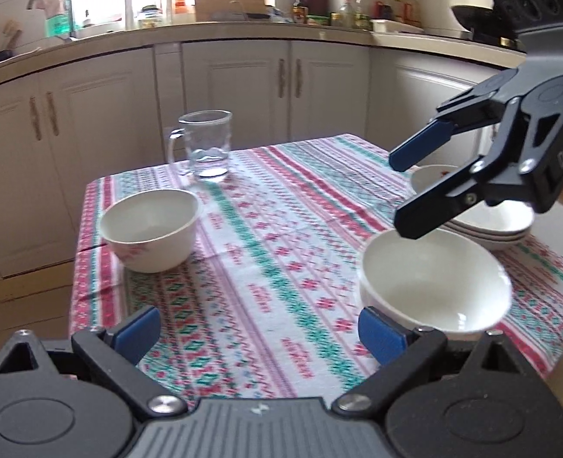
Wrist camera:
Which of these is closer to the viewer: the spot at pixel column 43, row 160 or the spot at pixel column 494, row 252?
Answer: The spot at pixel column 494, row 252
What's the distance to the spot at pixel column 496, row 189 from the camera position?
Answer: Around 113 mm
Any idea how far the spot at pixel column 196, row 308 is from the spot at pixel column 532, row 245?
Answer: Around 437 mm
Is the spot at pixel column 359, row 309 farther from the camera than the spot at pixel column 166, row 150, or is it the other way around?
Answer: The spot at pixel column 166, row 150
Q: distance between the spot at pixel column 166, row 150 and the spot at pixel column 359, row 309?
Answer: Around 933 mm
dist the spot at pixel column 43, row 160 to the spot at pixel column 494, row 252?
Answer: Around 1160 mm
Give the depth of the spot at pixel column 196, row 308 relative to the camera.
Answer: Around 268 mm
What's the camera depth reading for the spot at pixel column 532, row 245?
Answer: Around 348 mm
